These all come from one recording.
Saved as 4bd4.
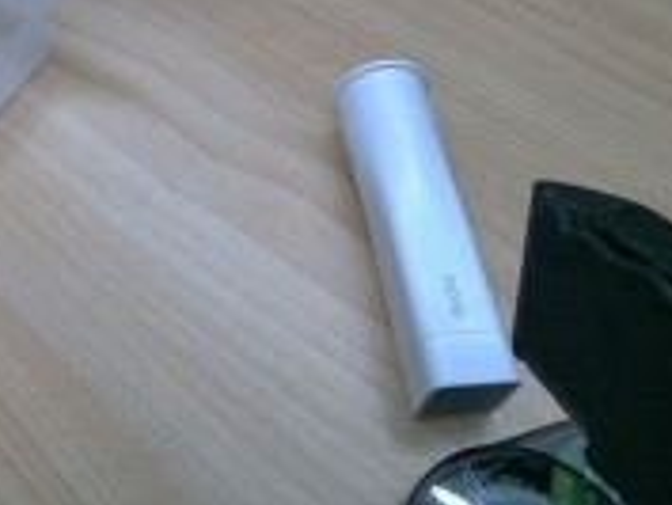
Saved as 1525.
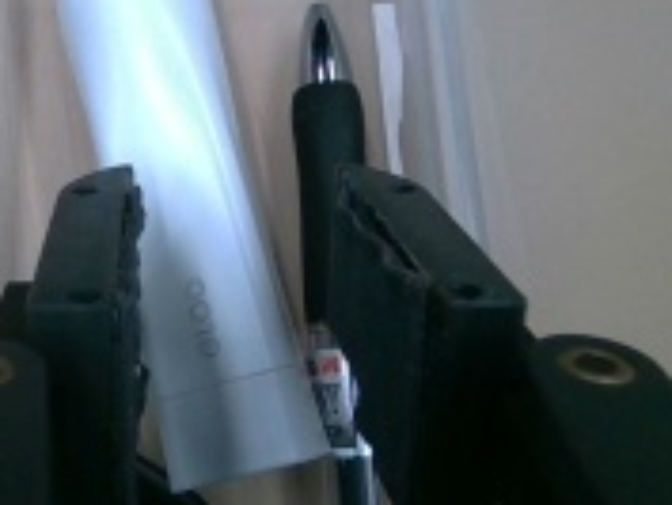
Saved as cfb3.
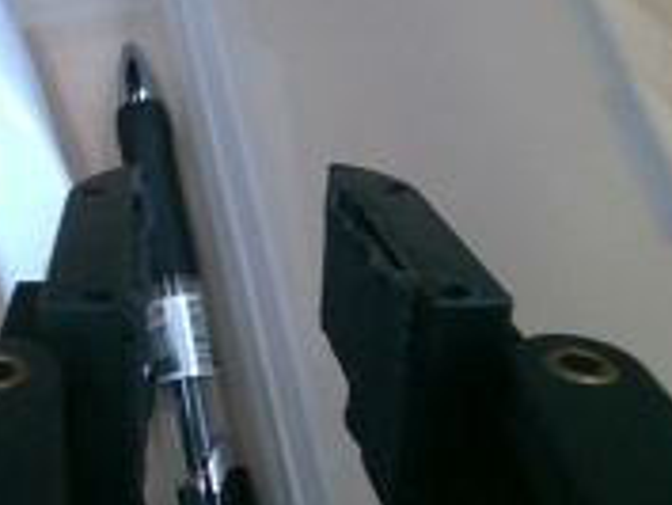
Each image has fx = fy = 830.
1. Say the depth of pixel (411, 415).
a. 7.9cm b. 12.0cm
a
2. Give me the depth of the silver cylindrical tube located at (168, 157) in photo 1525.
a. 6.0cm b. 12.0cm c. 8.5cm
b
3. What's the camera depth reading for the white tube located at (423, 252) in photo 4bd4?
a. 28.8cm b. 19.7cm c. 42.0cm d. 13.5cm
b
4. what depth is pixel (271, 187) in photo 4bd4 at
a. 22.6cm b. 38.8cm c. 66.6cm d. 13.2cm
a
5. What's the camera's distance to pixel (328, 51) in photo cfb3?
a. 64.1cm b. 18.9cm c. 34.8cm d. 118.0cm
b
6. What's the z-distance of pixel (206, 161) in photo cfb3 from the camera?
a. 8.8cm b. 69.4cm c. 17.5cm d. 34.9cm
c
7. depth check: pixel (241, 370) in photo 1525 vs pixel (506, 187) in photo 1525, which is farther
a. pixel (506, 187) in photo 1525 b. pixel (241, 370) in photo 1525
a
